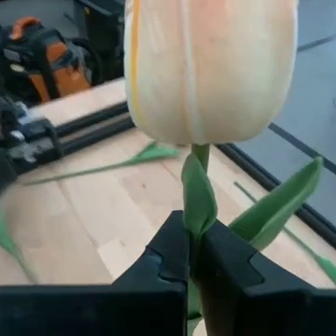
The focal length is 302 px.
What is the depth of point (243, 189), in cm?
53.7
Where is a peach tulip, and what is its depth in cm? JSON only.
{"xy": [211, 65], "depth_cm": 7.9}
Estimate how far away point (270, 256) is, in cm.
45.1
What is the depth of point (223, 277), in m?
0.068
